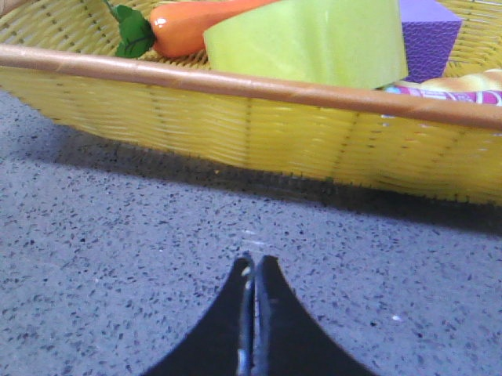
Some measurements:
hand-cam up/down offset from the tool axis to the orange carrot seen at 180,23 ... 8.0 centimeters up
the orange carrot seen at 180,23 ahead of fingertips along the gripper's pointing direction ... 23.5 centimeters
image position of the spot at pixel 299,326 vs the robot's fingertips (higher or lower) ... lower
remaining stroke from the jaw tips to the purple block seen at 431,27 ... 20.1 centimeters
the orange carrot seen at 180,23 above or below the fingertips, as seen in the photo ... above
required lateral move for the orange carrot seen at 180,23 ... left
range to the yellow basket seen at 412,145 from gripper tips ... 10.1 centimeters
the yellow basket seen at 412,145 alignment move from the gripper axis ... 7.1 centimeters to the right / 2.5 centimeters up
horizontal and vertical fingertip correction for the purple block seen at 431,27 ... 13.1 centimeters to the right / 7.6 centimeters up
